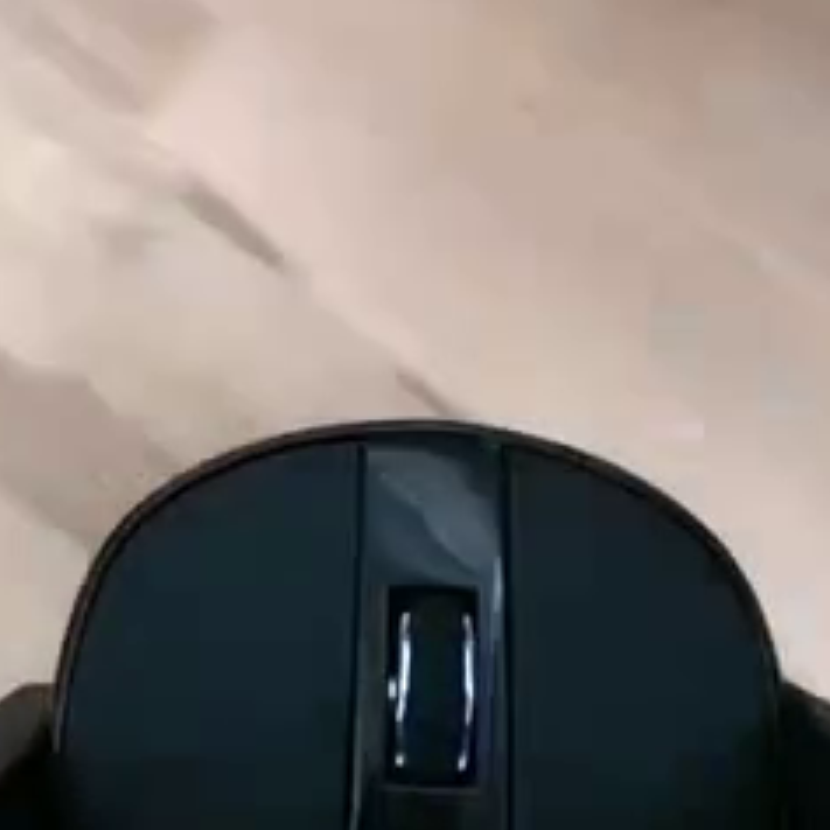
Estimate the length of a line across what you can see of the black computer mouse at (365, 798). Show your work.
Actual span ~ 6.1 cm
Edge pixels: (61, 798), (779, 798)
Span in the image = 779 - 61 = 718 px
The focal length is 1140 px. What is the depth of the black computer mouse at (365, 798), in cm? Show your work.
Depth = focal length * actual span / span in the image = 1140 * 6.1 / 718 = 9.7 cm
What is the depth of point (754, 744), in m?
0.097
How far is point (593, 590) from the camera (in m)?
0.097
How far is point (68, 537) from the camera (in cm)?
19.7
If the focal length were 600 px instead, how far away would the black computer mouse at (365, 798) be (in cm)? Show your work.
Depth = focal length * actual span / span in the image = 600 * 6.1 / 718 = 5.1 cm
